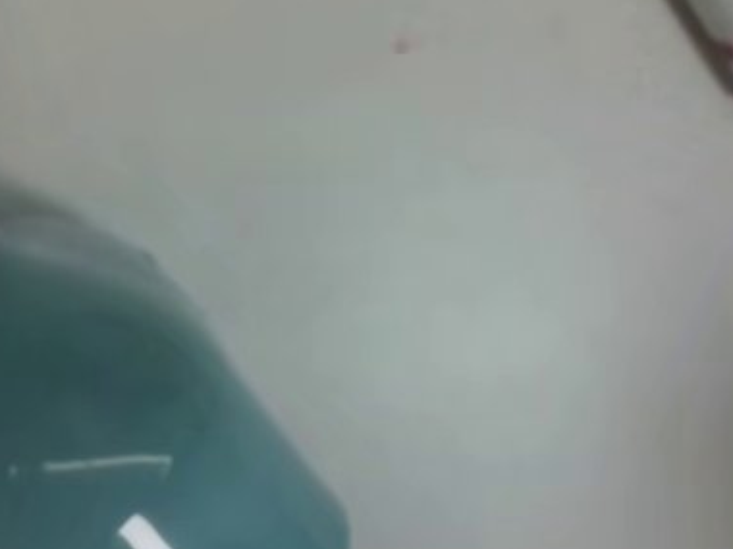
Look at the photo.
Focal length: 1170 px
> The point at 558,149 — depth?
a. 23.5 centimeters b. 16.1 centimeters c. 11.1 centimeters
a
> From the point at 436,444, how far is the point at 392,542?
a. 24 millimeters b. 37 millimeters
a
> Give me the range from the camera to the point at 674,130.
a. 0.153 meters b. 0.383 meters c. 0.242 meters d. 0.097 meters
c
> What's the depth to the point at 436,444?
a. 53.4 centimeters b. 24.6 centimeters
b
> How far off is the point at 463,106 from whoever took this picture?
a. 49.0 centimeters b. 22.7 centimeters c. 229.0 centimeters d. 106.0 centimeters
b
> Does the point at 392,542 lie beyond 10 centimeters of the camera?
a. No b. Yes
b
